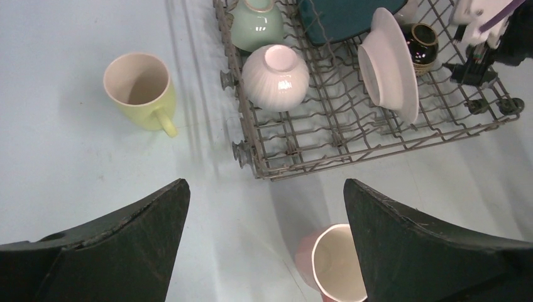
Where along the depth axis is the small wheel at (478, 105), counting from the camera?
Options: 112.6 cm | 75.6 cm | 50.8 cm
50.8 cm
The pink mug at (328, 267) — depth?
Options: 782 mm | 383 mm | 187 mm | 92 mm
383 mm
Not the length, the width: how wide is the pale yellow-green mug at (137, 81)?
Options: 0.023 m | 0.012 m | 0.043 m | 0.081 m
0.081 m
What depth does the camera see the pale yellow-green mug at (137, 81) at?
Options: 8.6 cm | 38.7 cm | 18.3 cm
38.7 cm
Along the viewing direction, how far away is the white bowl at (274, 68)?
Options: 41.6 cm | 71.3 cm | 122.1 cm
41.6 cm
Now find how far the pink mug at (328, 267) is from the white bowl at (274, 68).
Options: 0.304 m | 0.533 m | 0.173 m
0.304 m
